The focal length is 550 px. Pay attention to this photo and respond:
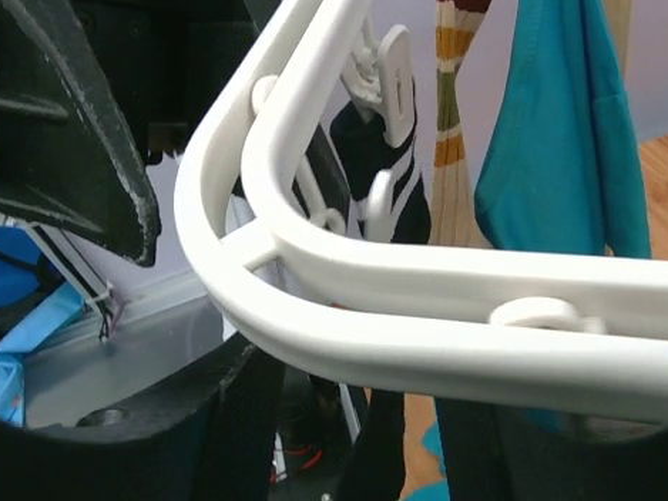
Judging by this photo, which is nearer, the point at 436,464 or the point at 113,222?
the point at 113,222

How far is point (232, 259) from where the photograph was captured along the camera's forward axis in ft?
0.28

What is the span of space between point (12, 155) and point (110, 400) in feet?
2.06

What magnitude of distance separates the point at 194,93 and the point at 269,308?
11.7 cm

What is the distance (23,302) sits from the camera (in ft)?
2.53

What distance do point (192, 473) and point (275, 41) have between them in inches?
3.52

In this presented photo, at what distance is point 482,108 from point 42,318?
65.3cm

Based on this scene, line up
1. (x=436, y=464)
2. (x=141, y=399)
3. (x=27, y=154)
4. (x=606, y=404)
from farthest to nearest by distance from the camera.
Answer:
(x=436, y=464)
(x=27, y=154)
(x=141, y=399)
(x=606, y=404)

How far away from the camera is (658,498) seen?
0.124 ft

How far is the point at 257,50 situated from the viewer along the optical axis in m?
0.12

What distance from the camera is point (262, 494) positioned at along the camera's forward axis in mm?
106

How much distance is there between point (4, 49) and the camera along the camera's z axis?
0.12 metres

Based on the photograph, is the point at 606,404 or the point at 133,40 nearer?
the point at 606,404

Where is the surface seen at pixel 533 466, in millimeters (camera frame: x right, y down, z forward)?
(20, 22, 55)

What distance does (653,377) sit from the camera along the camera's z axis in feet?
0.20

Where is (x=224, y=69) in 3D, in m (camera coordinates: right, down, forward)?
(-0.031, -0.052, 0.159)

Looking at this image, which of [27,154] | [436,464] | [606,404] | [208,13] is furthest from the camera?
[436,464]

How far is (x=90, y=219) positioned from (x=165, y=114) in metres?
0.08

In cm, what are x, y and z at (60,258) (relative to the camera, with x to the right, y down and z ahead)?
(-35.5, 1.0, 73.1)

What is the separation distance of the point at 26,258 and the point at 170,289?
190mm

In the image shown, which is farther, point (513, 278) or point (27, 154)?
point (27, 154)

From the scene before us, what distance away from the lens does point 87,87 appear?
0.10 metres

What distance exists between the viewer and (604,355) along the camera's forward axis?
0.06 m
